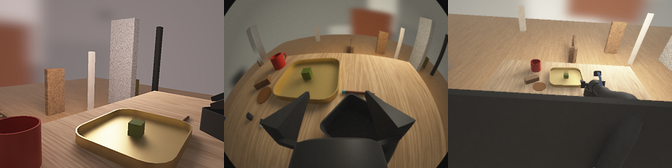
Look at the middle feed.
In this image, the depth of the tray at (x=315, y=85) is roughly 28.3 centimeters.
In this image, the depth of the spot at (x=301, y=56) is roughly 49.1 centimeters.
In this image, the depth of the mug at (x=278, y=61) is roughly 36.7 centimeters.
In this image, the depth of the spot at (x=341, y=81) is roughly 29.5 centimeters.
In this image, the depth of the cylinder at (x=250, y=116) is roughly 17.0 centimeters.
In this image, the depth of the coaster at (x=264, y=95) is roughly 25.8 centimeters.
The picture puts the block at (x=262, y=82) at a depth of 28.6 centimeters.
